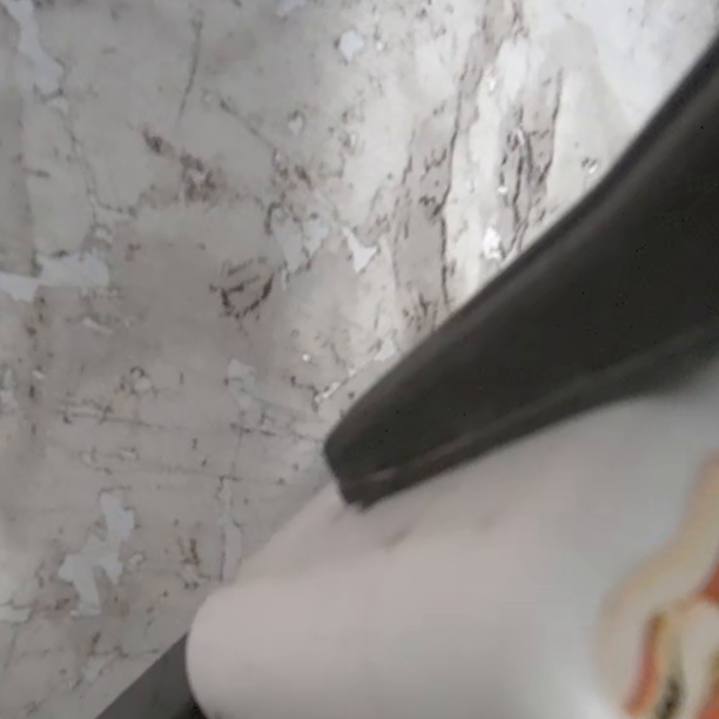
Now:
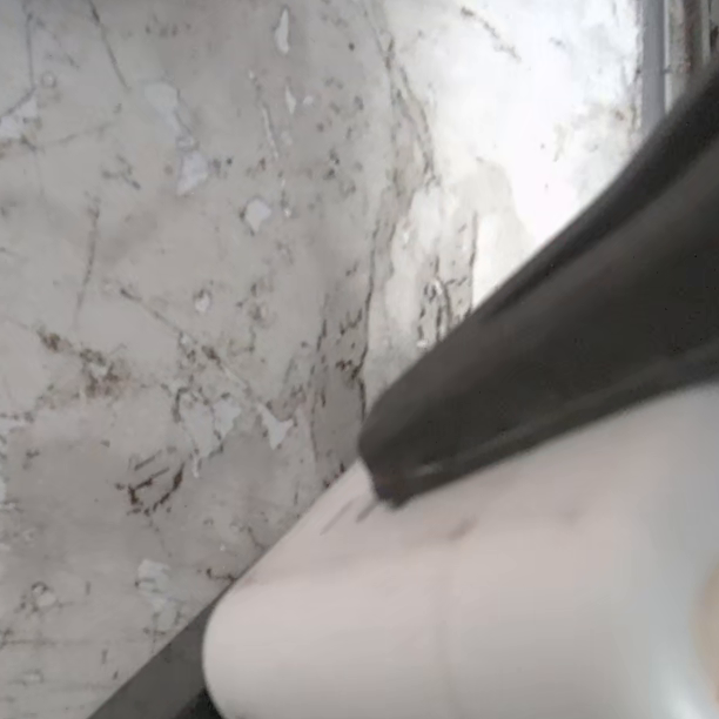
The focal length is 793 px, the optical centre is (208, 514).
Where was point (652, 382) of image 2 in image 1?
moved
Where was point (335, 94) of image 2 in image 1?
out of view
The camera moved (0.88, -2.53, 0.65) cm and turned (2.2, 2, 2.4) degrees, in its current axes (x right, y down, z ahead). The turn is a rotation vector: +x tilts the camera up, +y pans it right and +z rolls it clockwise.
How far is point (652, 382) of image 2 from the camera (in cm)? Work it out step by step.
Match in image 1: it moved, so can't triangulate
Depth by eye ≈ 5.8 cm
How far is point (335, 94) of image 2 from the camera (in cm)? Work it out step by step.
Match in image 1: out of view, so can't triangulate
Depth by eye ≈ 15.3 cm
